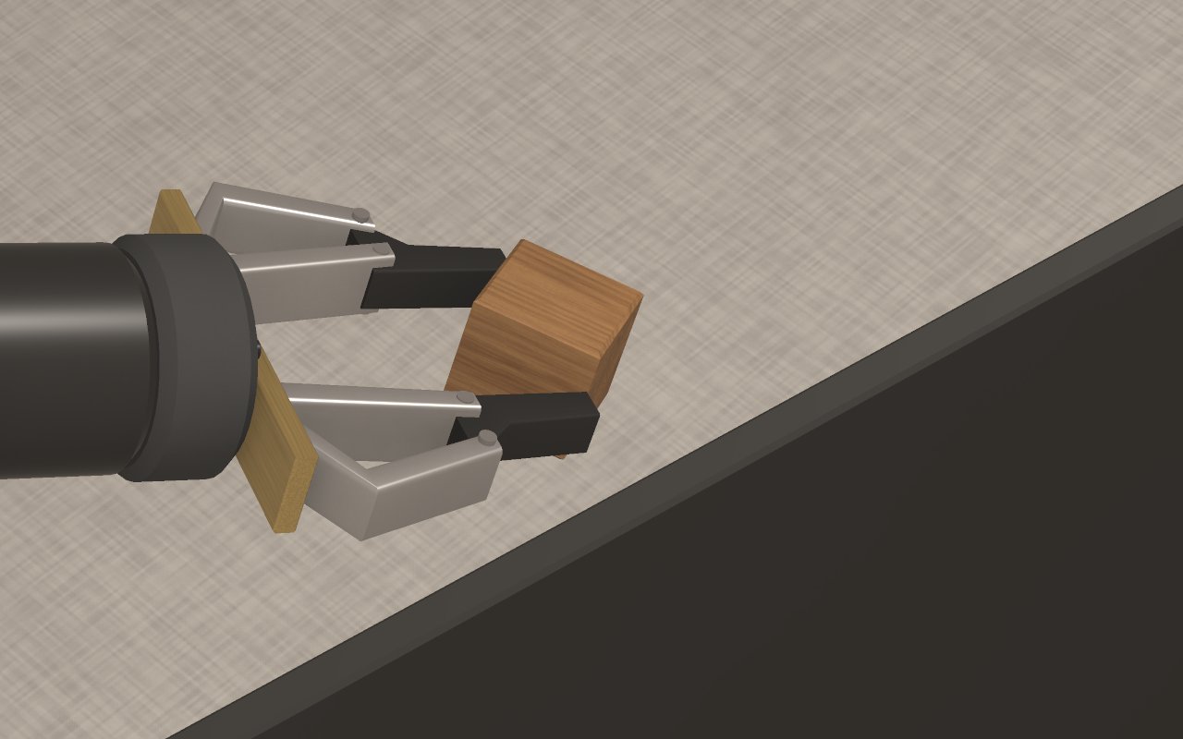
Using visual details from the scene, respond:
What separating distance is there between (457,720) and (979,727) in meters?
0.167

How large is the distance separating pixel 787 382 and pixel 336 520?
0.440m

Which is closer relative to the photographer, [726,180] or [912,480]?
[912,480]

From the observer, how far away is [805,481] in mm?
681

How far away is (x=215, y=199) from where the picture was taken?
97.5 cm

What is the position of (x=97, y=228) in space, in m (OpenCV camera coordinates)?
(-0.177, -0.050, 1.371)

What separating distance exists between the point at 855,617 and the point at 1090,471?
0.190 feet

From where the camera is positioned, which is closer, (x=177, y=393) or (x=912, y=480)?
(x=912, y=480)

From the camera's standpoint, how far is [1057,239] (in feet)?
4.517

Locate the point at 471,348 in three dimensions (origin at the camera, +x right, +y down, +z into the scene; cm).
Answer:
(-3.0, -0.5, 96.5)

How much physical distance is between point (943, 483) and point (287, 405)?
240mm

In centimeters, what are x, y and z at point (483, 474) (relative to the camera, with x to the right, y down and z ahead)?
(-2.6, 2.5, 92.7)

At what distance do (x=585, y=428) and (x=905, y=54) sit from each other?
516 millimetres

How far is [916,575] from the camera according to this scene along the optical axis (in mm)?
731

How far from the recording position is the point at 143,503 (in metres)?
1.289

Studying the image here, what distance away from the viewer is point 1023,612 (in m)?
0.770

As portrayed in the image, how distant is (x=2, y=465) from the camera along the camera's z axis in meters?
0.896

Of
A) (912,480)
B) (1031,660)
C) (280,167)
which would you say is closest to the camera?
(912,480)

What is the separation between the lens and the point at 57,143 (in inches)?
55.05

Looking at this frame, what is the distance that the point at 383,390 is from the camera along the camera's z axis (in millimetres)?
930

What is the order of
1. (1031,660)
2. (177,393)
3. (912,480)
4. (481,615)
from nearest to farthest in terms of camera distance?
(481,615)
(912,480)
(1031,660)
(177,393)

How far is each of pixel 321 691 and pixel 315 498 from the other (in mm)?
282
